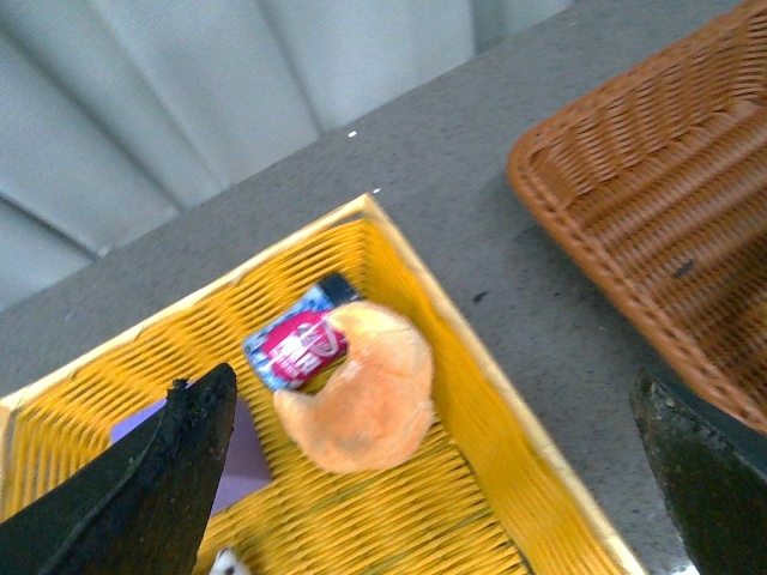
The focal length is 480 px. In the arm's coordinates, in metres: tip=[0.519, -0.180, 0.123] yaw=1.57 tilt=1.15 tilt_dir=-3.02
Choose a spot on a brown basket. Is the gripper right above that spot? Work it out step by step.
Brown basket: at (642, 176)
Spot straight below the gripper: (487, 530)
Offset right in the image ≈ 0.132 m
Offset up in the image ≈ 0.214 m
Image right, in the arm's axes = (cos(yaw), sin(yaw)) = (cos(1.57), sin(1.57)) = (0.001, 1.000)
Image up, in the arm's axes = (-sin(yaw), cos(yaw)) = (-1.000, 0.001)
Move = offset right · image right + offset up · image up = 0.132 · (0.001, 1.000) + 0.214 · (-1.000, 0.001) = (-0.214, 0.132) m
New position = tip + move = (0.519, -0.180) + (-0.214, 0.132) = (0.305, -0.048) m
Length of the move = √((-0.214)² + 0.132²) = 0.251 m
Lined up (within 0.02 m)? 0.251 ≥ 0.02, so no
